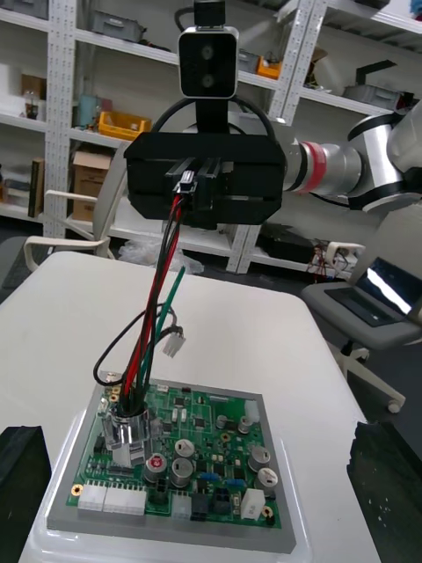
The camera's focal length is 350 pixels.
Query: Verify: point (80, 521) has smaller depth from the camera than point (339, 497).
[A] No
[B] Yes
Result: B
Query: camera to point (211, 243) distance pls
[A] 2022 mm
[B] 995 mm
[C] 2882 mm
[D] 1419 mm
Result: C
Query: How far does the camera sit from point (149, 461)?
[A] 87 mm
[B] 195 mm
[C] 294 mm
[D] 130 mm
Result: C
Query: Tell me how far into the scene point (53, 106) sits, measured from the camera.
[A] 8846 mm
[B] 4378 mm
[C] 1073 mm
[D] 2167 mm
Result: D
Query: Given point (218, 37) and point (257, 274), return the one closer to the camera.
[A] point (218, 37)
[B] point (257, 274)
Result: A
